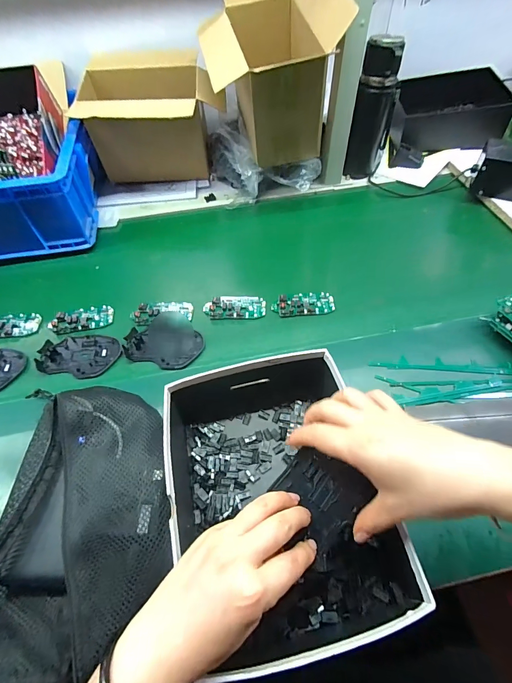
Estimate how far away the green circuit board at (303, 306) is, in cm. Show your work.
Opposite edges: (271, 307), (335, 304)
Real span ~ 10.3 cm
Span in pixels = sqrt((335 - 271)**2 + (307 - 304)**2) = 64 px
Focal length ~ 330 px
Depth = focal length * real span / span in pixels = 330 * 10.3 / 64 = 53.1 cm
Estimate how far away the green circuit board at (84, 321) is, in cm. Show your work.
Opposite edges: (47, 326), (114, 314)
Real span ~ 10.8 cm
Span in pixels = sqrt((114 - 47)**2 + (326 - 314)**2) = 68 px
Depth = focal length * real span / span in pixels = 330 * 10.8 / 68 = 52.4 cm
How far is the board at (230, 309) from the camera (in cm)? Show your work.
Opposite edges: (203, 307), (265, 307)
Real span ~ 10.2 cm
Span in pixels = 265 - 203 = 62 px
Depth = focal length * real span / span in pixels = 330 * 10.2 / 62 = 54.3 cm
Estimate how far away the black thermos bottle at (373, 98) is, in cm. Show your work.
Opposite edges: (388, 34), (362, 178)
Real span ~ 29.7 cm
Span in pixels = sqrt((388 - 362)**2 + (178 - 34)**2) = 146 px
Depth = focal length * real span / span in pixels = 330 * 29.7 / 146 = 67.1 cm
